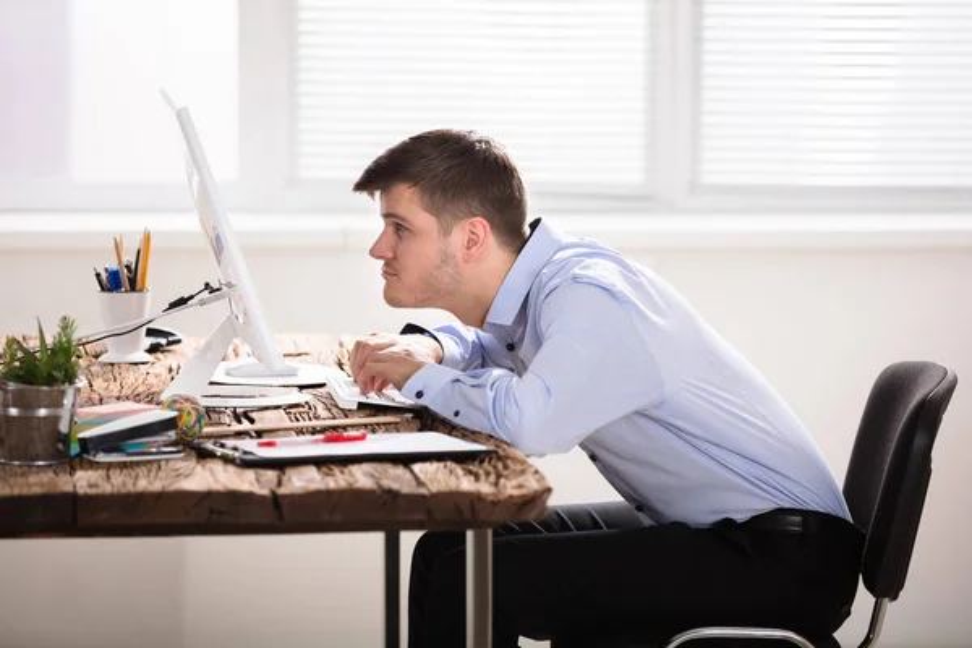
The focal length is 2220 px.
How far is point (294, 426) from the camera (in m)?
3.215
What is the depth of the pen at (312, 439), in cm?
306.0
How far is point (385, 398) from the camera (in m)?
3.469
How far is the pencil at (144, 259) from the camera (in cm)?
399.3
